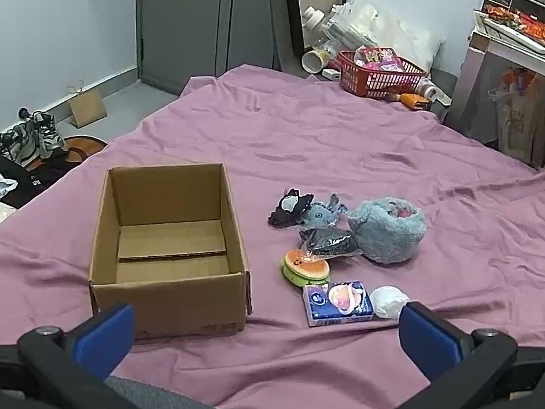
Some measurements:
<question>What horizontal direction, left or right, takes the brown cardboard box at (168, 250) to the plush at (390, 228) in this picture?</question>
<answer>right</answer>
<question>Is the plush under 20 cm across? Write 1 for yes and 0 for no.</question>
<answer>1</answer>
